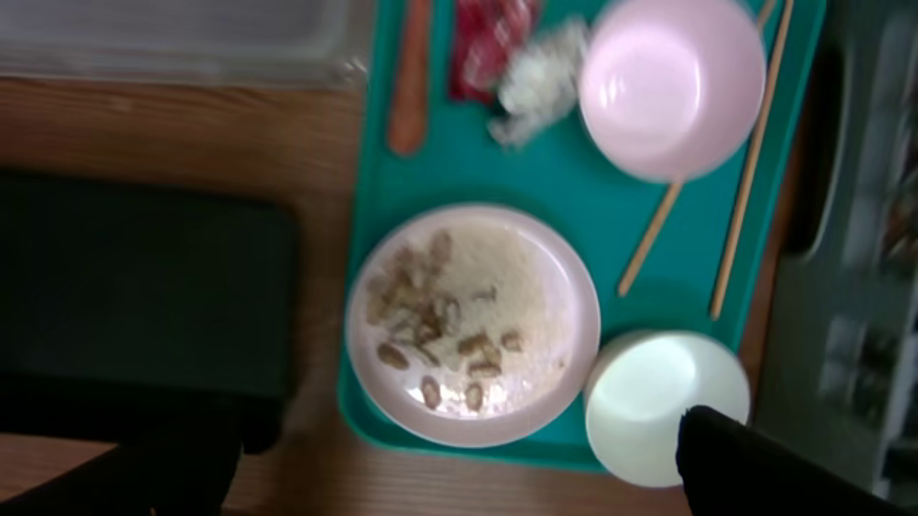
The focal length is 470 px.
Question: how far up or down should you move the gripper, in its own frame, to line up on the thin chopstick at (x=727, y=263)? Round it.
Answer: down: 9 centimetres

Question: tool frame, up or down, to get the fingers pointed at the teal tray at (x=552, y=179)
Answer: down

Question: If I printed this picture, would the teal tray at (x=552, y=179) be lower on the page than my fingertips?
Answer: no

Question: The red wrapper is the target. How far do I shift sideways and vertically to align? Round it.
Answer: right: 3 centimetres and up: 7 centimetres

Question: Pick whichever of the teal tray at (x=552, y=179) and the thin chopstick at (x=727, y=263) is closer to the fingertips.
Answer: the teal tray

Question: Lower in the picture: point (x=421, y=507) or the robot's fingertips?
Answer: point (x=421, y=507)

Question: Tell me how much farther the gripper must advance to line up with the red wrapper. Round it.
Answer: 26 centimetres

